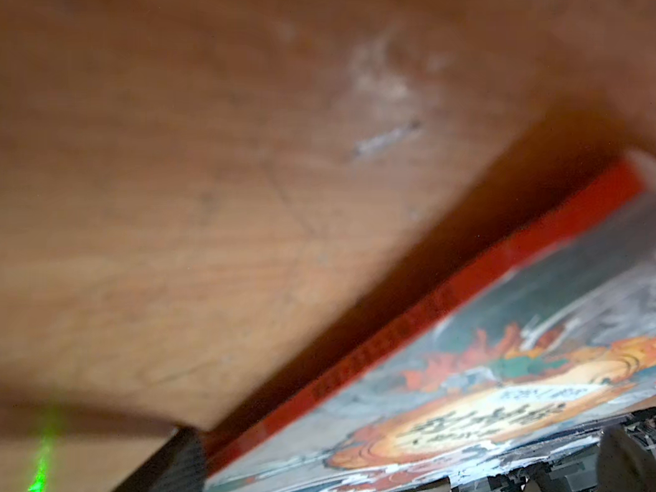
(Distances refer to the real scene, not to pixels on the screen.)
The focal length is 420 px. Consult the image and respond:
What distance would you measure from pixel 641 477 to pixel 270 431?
77 mm

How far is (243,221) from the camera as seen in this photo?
0.047 metres

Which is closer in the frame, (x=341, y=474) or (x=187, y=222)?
(x=187, y=222)

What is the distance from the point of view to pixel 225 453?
12.1 cm

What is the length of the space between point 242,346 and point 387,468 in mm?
166

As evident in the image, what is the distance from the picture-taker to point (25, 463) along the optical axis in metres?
0.104

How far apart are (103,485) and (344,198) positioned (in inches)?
5.13

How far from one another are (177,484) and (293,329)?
0.046 meters

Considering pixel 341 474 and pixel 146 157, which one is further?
pixel 341 474

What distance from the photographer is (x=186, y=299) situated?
0.192 feet

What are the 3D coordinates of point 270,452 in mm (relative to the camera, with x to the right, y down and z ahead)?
(-14, 50, 117)

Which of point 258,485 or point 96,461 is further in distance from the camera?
point 258,485

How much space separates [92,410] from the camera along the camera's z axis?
0.086 m

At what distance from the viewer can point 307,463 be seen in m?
0.145

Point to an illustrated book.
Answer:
(564, 317)

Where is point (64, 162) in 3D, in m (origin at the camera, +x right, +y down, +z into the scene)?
(-0.021, -0.007, 0.038)

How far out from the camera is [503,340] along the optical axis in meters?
0.082

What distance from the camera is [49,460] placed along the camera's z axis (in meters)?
0.106
